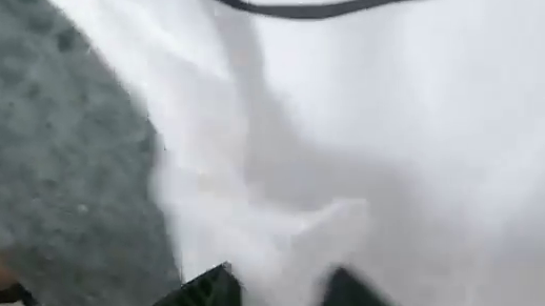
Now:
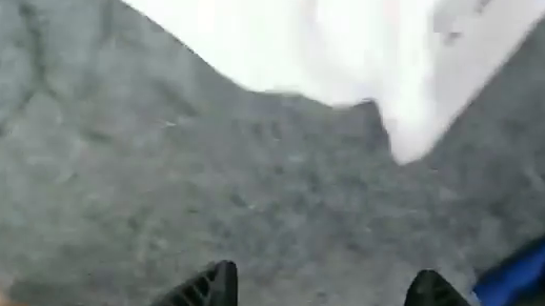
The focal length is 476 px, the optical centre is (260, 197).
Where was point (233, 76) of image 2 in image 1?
[436, 108]
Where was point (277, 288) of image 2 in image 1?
out of view
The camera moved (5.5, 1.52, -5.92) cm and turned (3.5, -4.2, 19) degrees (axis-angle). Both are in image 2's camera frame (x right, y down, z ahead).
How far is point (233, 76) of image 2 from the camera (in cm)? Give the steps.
Same point in image 1: (436, 108)
Lens distortion: small
Without the rotation = (436, 108) rotated by (-3.5, 4.2, -19) degrees = (439, 77)
Shift in x = 439 − 233 = 206 px
Pixels from centre = 439 − 260 = 179 px
Depth = (focal length × move right − pixels from centre × move ahead) / shift = (476 × 5.5 − 179 × (-5.92)) / 206 = (2618 − (-1059.68)) / 206 = 3677.68 / 206 = 17.9 cm
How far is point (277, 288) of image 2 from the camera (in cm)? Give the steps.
Same point in image 1: out of view, so can't triangulate
Depth by eye ≈ 22.3 cm
